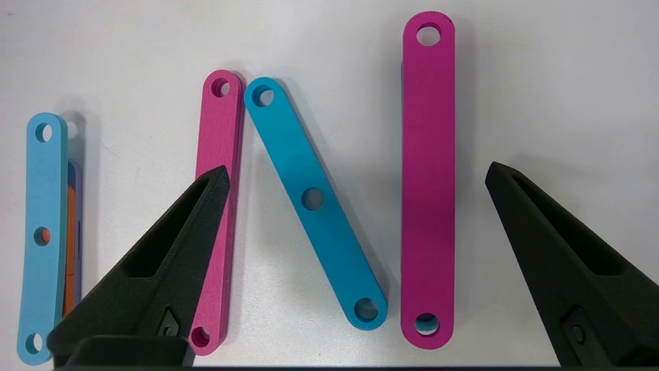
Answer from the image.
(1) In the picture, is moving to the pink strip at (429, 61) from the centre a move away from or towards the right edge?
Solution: towards
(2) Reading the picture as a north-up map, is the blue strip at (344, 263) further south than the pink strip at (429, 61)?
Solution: yes
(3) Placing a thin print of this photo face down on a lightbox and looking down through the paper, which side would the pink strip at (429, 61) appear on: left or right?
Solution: left
